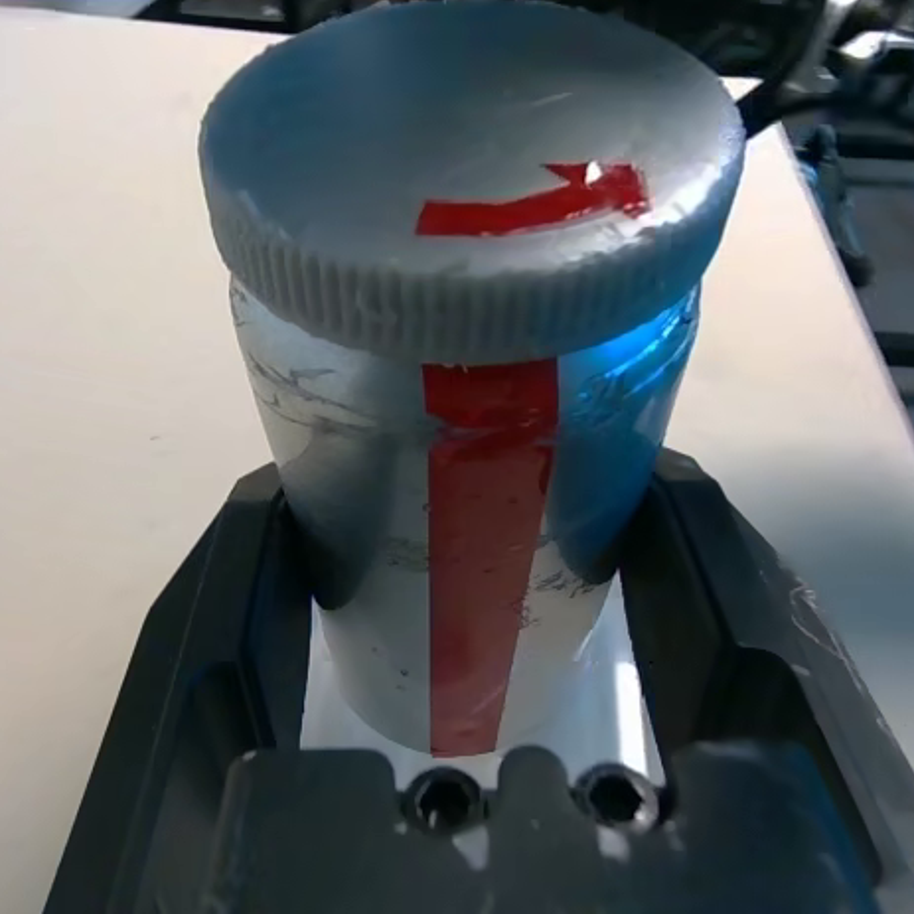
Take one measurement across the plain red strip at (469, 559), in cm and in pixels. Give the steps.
True size ≈ 1.2 cm
Opposite edges: (430, 560), (532, 559)
Size in the image = sqrt((532 - 430)^2 + (560 - 559)^2) = 102 px
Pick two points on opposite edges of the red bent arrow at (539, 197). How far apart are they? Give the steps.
True size ≈ 1.9 cm
Opposite edges: (418, 216), (645, 181)
Size in the image = sqrt((645 - 418)^2 + (216 - 181)^2) = 230 px
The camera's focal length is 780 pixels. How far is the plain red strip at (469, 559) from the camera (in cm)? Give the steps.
Distance from the camera = focal length * true size / size in the image = 780 * 1.2 / 102 = 9.2 cm
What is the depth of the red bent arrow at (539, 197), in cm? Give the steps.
Distance from the camera = focal length * true size / size in the image = 780 * 1.9 / 230 = 6.4 cm
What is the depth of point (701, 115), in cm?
7.1
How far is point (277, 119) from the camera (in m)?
0.073
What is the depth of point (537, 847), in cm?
5.6
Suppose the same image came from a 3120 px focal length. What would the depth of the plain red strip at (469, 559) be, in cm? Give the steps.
Distance from the camera = focal length * true size / size in the image = 3120 * 1.2 / 102 = 36.7 cm
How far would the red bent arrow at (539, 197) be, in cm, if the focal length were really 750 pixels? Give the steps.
Distance from the camera = focal length * true size / size in the image = 750 * 1.9 / 230 = 6.2 cm
